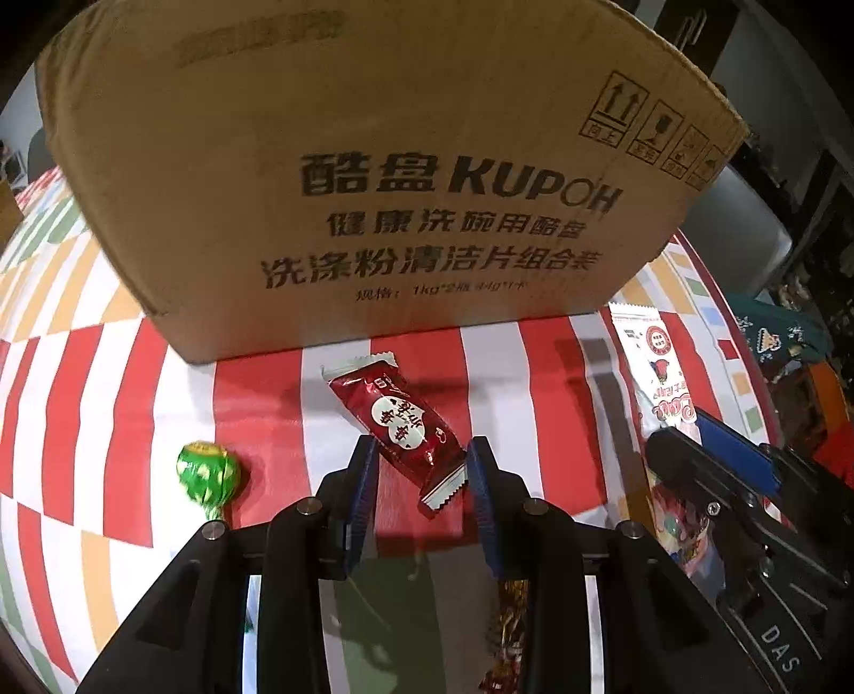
[INFO] real length of the red wrapper at [416, 439]: 65mm
[INFO] the red wrapper at [416, 439] measured width: 22mm
[INFO] farther from lens, the green lollipop at [208, 471] or the cardboard box at [283, 174]: The green lollipop
[INFO] 3D distance between the green lollipop at [208, 471] and the red wrapper at [416, 439]: 76mm
